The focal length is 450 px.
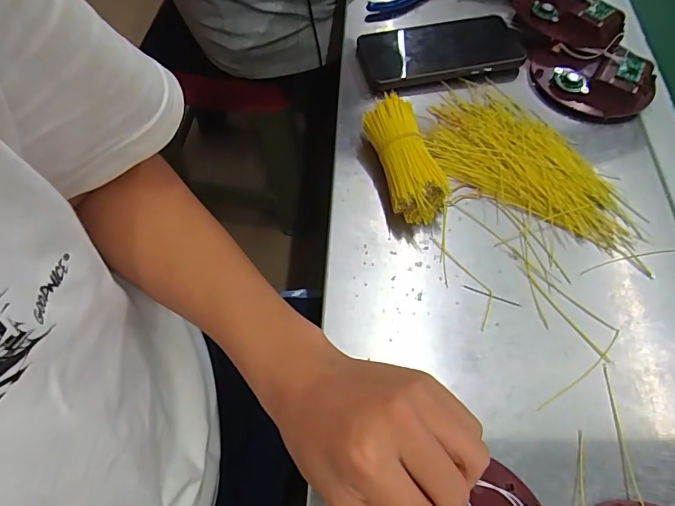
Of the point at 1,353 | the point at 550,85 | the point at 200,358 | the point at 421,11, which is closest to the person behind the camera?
the point at 1,353

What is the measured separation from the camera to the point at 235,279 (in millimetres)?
310

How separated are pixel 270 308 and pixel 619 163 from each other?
37.5 centimetres

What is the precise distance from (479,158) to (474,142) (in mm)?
19

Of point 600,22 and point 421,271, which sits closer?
point 421,271

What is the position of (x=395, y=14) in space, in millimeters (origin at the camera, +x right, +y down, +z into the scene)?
(66, -274, 516)

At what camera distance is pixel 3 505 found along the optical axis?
0.644 ft

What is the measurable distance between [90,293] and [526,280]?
30.2cm

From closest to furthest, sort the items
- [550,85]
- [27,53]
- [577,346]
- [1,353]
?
[1,353] → [27,53] → [577,346] → [550,85]

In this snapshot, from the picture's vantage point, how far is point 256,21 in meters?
0.730

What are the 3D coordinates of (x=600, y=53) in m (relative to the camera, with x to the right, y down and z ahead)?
(0.263, -0.199, 0.448)

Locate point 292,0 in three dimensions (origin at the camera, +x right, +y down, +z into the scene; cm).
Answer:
(-7.2, -40.0, 71.2)

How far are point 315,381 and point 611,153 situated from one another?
379mm

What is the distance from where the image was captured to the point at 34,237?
190 mm

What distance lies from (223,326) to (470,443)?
0.543 ft

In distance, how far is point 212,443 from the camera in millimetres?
386

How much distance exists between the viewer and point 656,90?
44.1cm

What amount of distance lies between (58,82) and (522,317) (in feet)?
1.075

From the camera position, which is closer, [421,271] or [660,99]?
[421,271]

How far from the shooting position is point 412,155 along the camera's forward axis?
368 mm

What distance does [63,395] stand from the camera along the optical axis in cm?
21.1

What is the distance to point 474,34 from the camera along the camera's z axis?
19.07 inches

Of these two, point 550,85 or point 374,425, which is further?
point 550,85
